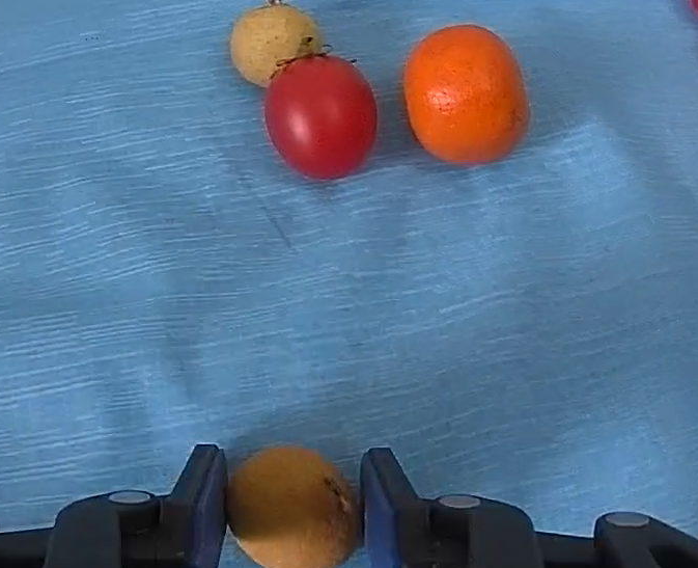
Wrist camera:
How far away does the surface at 590,50 sit from the point where this was shot (centimetres)?
About 23.9 cm
For this image, determine the depth of the tan longan at 295,510. Give it in centimetres.
About 13.4 cm
Which one is closer up, the surface at 99,480 or the surface at 132,533?
The surface at 132,533
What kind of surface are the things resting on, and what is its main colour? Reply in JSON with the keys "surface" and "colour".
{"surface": "cloth", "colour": "blue"}
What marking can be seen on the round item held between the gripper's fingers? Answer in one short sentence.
It has a few dark blotches on its right side.
Where along the depth axis is the surface at 117,0, counting from the camera (centimetres)?
About 22.9 cm
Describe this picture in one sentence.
A black gripper holds a round brownish fruit, while a small tan fruit, a shiny red tomato-like fruit and an orange citrus fruit lie farther away.
